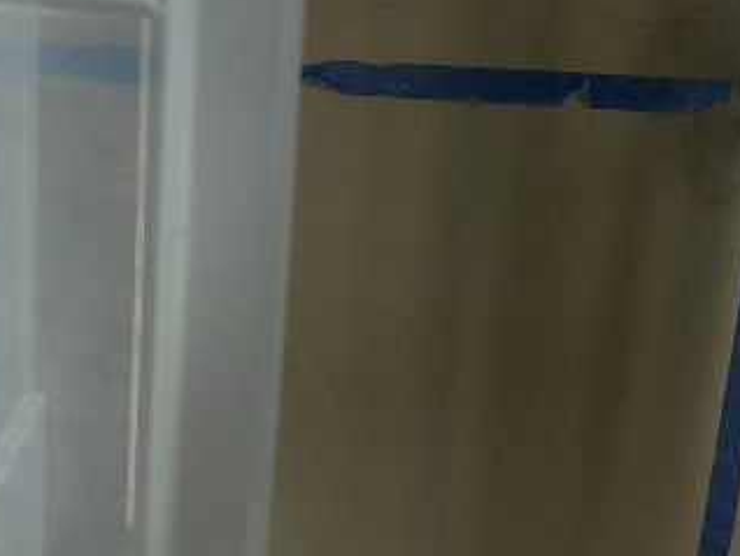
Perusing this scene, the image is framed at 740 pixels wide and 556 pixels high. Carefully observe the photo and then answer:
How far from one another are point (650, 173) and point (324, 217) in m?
0.095

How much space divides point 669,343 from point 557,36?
0.099m

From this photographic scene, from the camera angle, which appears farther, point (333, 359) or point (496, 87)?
point (333, 359)

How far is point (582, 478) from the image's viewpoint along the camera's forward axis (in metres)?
0.340

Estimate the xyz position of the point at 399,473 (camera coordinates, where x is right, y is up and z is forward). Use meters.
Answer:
(0.009, -0.061, 0.339)

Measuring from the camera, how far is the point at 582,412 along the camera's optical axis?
13.08 inches

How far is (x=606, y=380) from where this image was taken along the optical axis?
32.9cm

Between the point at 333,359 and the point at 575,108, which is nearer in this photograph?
the point at 575,108

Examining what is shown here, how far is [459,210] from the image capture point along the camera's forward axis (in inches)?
12.26

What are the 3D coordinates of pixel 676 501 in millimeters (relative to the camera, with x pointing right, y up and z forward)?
(97, -70, 342)

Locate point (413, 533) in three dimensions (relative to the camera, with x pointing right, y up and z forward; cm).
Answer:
(1.4, -8.1, 34.6)

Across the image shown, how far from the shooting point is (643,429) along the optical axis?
33.4 centimetres

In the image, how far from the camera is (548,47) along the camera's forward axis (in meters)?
0.296

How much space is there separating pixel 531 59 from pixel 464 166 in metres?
0.036

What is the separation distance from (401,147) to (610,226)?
66 millimetres

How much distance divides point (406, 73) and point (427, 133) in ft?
0.060

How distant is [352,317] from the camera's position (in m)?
0.322

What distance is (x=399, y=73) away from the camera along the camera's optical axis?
29.9 cm

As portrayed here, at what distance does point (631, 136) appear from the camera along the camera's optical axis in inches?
11.97
